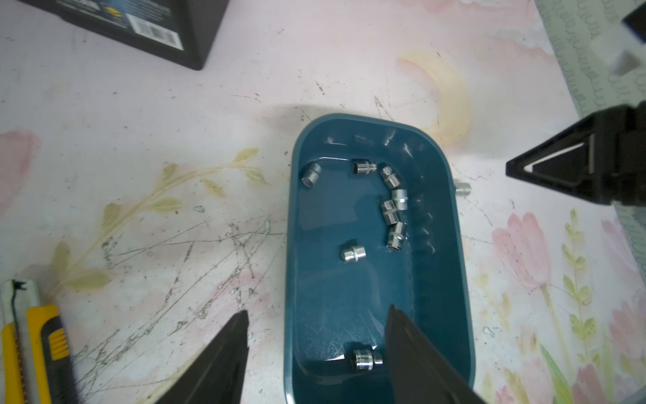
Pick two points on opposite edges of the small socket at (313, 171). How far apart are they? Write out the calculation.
True size ≈ 2.6 cm
Edge pixels: (305, 185), (318, 164)
Apparent size = √((318 − 305)² + (185 − 164)²) = 25 px
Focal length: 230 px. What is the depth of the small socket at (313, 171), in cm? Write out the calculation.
Depth = focal length × true size / apparent size = 230 × 2.6 / 25 = 23.9 cm
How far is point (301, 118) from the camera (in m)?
0.275
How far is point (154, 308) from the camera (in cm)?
19.6
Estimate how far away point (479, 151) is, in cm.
34.6
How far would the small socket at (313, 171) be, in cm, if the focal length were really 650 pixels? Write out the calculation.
Depth = focal length × true size / apparent size = 650 × 2.6 / 25 = 67.6 cm
